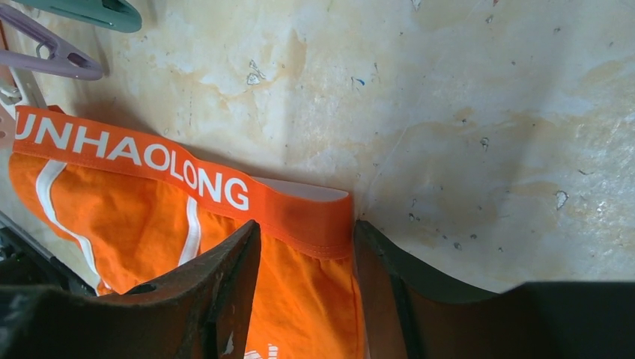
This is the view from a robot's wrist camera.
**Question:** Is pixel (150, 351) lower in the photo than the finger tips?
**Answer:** Yes.

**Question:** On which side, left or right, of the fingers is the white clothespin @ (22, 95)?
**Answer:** Left for the white clothespin @ (22, 95).

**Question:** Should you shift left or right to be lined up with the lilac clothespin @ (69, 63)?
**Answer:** Hmm, left.

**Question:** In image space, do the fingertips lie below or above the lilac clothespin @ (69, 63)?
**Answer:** In the photo, the fingertips are below the lilac clothespin @ (69, 63).

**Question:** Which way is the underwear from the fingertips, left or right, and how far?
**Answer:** 11.1cm to the left.

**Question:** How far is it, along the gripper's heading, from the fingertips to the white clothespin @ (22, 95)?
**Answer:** Around 10.7cm forward.

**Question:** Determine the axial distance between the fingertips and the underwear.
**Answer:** It's 4.8cm.

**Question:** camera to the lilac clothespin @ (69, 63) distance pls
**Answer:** Looks like 20.6cm.

